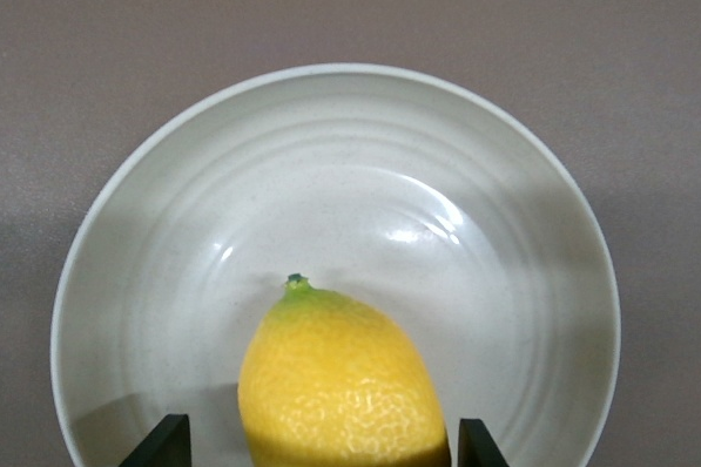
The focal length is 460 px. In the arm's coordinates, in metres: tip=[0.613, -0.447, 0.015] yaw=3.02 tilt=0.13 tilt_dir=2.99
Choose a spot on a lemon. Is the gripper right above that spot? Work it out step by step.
Lemon: at (343, 418)
Going straight down, the gripper lands at: (325, 439)
Offset right in the image ≈ 0.003 m
Offset up in the image ≈ 0.028 m
Image right, in the arm's axes = (cos(yaw), sin(yaw)) = (cos(3.02), sin(3.02)) = (-0.993, 0.121)
Image up, in the arm's axes = (-sin(yaw), cos(yaw)) = (-0.121, -0.993)
Move = offset right × image right + offset up × image up = 0.003 × (-0.993, 0.121) + 0.028 × (-0.121, -0.993) = (-0.006, -0.027) m
Target = tip + move = (0.613, -0.447) + (-0.006, -0.027) = (0.607, -0.474) m
Distance to move = √((-0.006)² + (-0.027)²) = 0.028 m
Lined up (within 0.02 m)? 0.028 ≥ 0.02, so no
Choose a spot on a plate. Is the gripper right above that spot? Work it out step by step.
Plate: at (377, 181)
Going straight down, the gripper lands at: (325, 439)
Offset right in the image ≈ 0.021 m
Offset up in the image ≈ 0.092 m
Image right, in the arm's axes = (cos(yaw), sin(yaw)) = (cos(3.02), sin(3.02)) = (-0.993, 0.121)
Image up, in the arm's axes = (-sin(yaw), cos(yaw)) = (-0.121, -0.993)
Move = offset right × image right + offset up × image up = 0.021 × (-0.993, 0.121) + 0.092 × (-0.121, -0.993) = (-0.032, -0.089) m
Target = tip + move = (0.613, -0.447) + (-0.032, -0.089) = (0.581, -0.536) m
Distance to move = √((-0.032)² + (-0.089)²) = 0.095 m
Lined up (within 0.02 m)? 0.095 ≥ 0.02, so no
